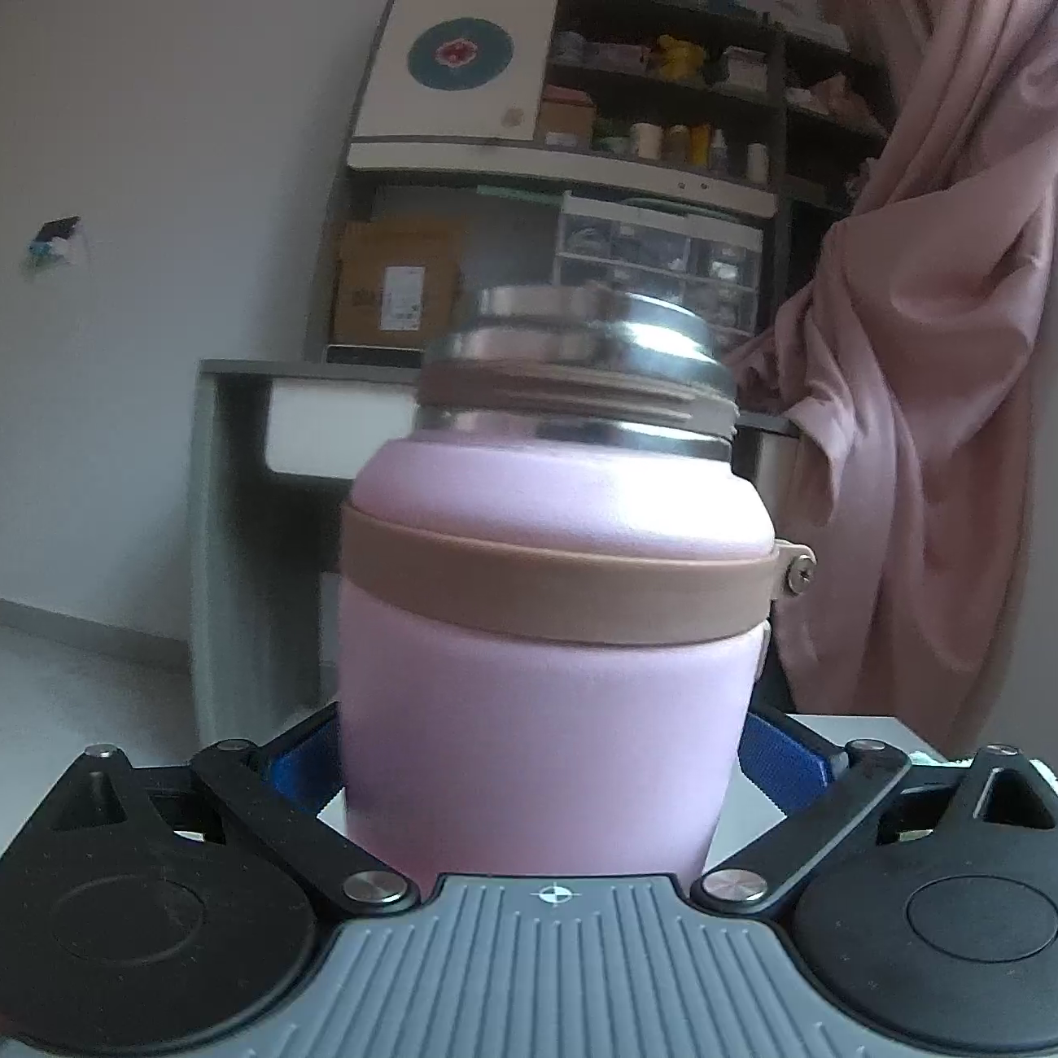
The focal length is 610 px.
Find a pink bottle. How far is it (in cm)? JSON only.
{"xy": [562, 567], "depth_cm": 7.9}
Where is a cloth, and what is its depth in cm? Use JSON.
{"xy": [897, 361], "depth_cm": 78.9}
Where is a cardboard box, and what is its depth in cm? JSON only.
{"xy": [400, 266], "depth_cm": 109.9}
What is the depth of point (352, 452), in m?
0.755
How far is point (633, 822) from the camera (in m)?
0.085
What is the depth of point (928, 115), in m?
0.648
